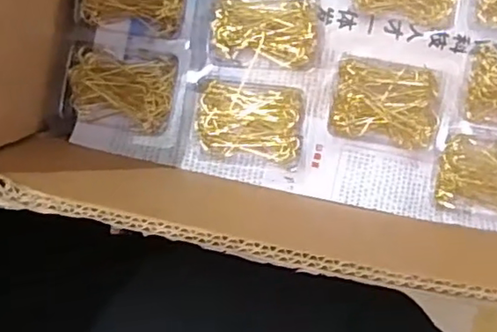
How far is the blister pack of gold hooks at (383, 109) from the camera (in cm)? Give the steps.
Opposite edges: (331, 95), (439, 113)
Actual size: about 7.6 cm
Apparent size = sqrt((439 - 331)^2 + (113 - 95)^2) = 109 px
Focal length: about 590 px
Distance = focal length * actual size / apparent size = 590 * 7.6 / 109 = 41.1 cm
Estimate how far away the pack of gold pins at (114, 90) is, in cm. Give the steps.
Opposite edges: (65, 83), (174, 98)
Actual size: about 7.6 cm
Apparent size = sqrt((174 - 65)^2 + (98 - 83)^2) = 110 px
Distance = focal length * actual size / apparent size = 590 * 7.6 / 110 = 40.8 cm
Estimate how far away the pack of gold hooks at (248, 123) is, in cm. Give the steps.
Opposite edges: (193, 116), (303, 129)
Actual size: about 7.6 cm
Apparent size = sqrt((303 - 193)^2 + (129 - 116)^2) = 111 px
Distance = focal length * actual size / apparent size = 590 * 7.6 / 111 = 40.4 cm
